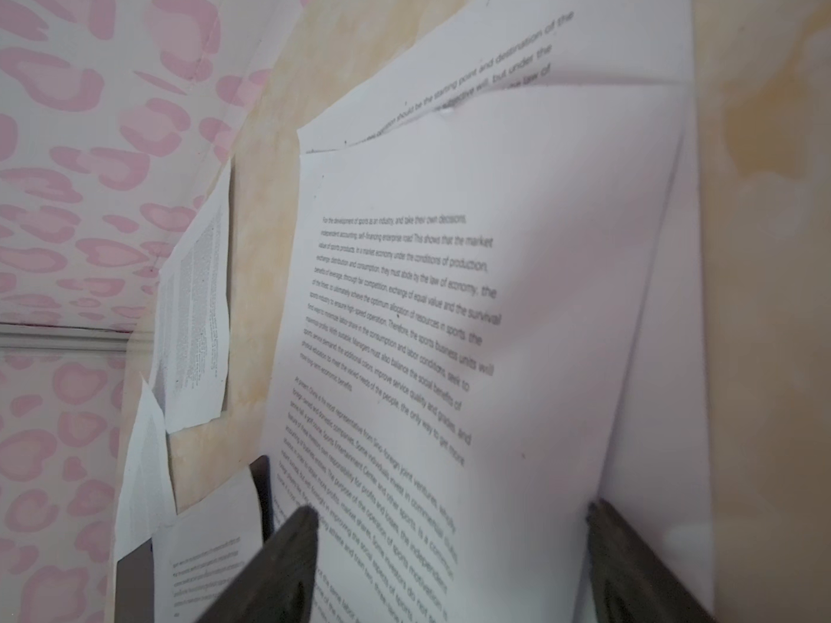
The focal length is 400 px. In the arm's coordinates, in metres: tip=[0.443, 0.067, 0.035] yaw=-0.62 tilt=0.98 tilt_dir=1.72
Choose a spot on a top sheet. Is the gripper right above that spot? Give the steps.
Top sheet: at (477, 325)
Going straight down, the gripper lands at: (515, 501)
Error right in the picture ~ -0.014 m
Error up in the picture ~ 0.049 m
Picture right, in the arm's axes = (cos(yaw), sin(yaw)) = (cos(-0.62), sin(-0.62)) = (0.814, -0.581)
Picture up, in the arm's axes = (-sin(yaw), cos(yaw)) = (0.581, 0.814)
Move = error right * picture right + error up * picture up = -0.014 * (0.814, -0.581) + 0.049 * (0.581, 0.814) = (0.017, 0.048) m
Goal = tip + move = (0.443, 0.067) + (0.017, 0.048) = (0.460, 0.115) m
Length of the move = sqrt(0.017**2 + 0.048**2) = 0.051 m
Lined up (within 0.02 m)? 0.051 >= 0.02, so no
